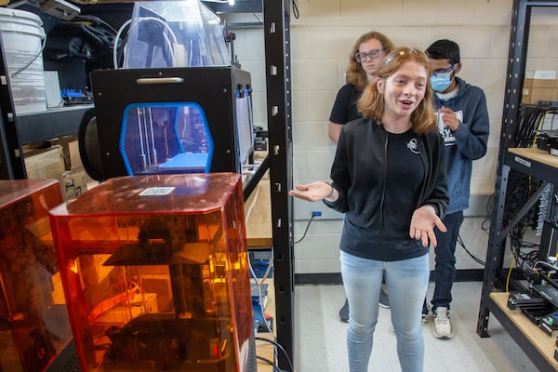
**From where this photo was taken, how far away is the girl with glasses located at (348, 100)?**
That's 2.83 meters.

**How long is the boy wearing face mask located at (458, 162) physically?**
Best guess, 1.73 meters.

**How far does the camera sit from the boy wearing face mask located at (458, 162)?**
Maybe 2.78 meters.

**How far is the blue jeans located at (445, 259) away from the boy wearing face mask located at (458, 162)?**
Roughly 0.63 meters.

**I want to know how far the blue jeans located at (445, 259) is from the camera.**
Close to 2.91 meters.

